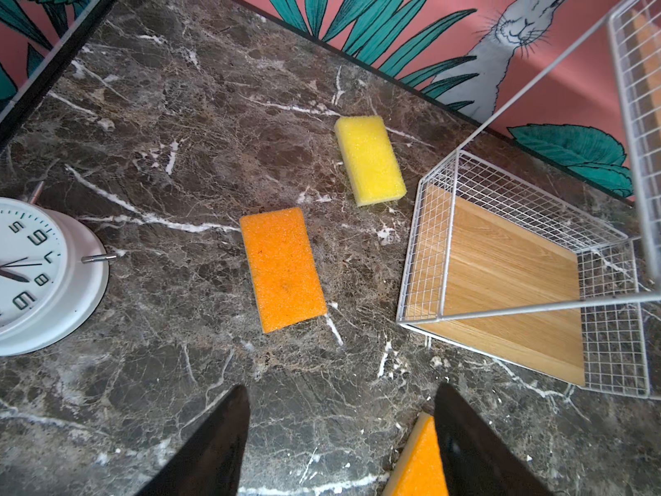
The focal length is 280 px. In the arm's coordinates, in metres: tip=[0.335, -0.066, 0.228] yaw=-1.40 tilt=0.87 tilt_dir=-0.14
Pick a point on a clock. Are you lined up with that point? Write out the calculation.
Clock: at (27, 292)
Where the gripper would land, going straight down: (271, 364)
Error right in the picture ≈ -0.187 m
Error up in the picture ≈ 0.053 m
Picture right, in the arm's axes = (cos(yaw), sin(yaw)) = (cos(-1.40), sin(-1.40)) = (0.170, -0.985)
Picture up, in the arm's axes = (-sin(yaw), cos(yaw)) = (0.985, 0.170)
Move = error right · picture right + error up · picture up = -0.187 · (0.170, -0.985) + 0.053 · (0.985, 0.170) = (0.020, 0.193) m
New position = tip + move = (0.335, -0.066) + (0.020, 0.193) = (0.355, 0.127) m
Distance to move = √(0.020² + 0.193²) = 0.194 m
Lined up (within 0.02 m)? 0.194 ≥ 0.02, so no
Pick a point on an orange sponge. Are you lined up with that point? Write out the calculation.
Orange sponge: at (288, 292)
Where the gripper would land, going straight down: (271, 364)
Error right in the picture ≈ 0.011 m
Error up in the picture ≈ 0.067 m
Picture right, in the arm's axes = (cos(yaw), sin(yaw)) = (cos(-1.40), sin(-1.40)) = (0.170, -0.985)
Picture up, in the arm's axes = (-sin(yaw), cos(yaw)) = (0.985, 0.170)
Move = error right · picture right + error up · picture up = 0.011 · (0.170, -0.985) + 0.067 · (0.985, 0.170) = (0.068, 0.001) m
New position = tip + move = (0.335, -0.066) + (0.068, 0.001) = (0.403, -0.065) m
Distance to move = √(0.068² + 0.001²) = 0.068 m
Lined up (within 0.02 m)? 0.068 ≥ 0.02, so no
